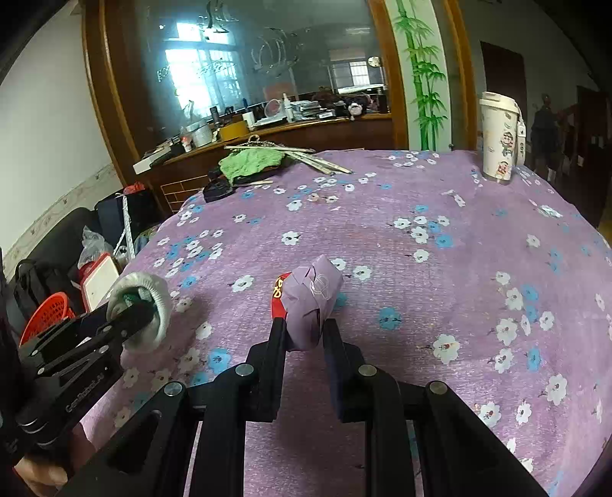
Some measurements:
Is it the spot at pixel column 366, row 96 or the spot at pixel column 228, row 143 that's closer to the camera?
spot at pixel column 366, row 96

How far away does the spot at pixel column 370, row 87 sit from the point where this was shot, in centimetres?
60.0

How far does the camera sit from the spot at pixel column 375, row 317, in centimetres?
19.2

how far is the spot at pixel column 375, row 317 from the spot at pixel column 228, row 143 in real life
I need it in centimetres.
77.6

I'm trying to figure out how much farther back the spot at pixel column 340, row 132 is than the spot at pixel column 172, row 360. Any idea, in centimetres?
46.0

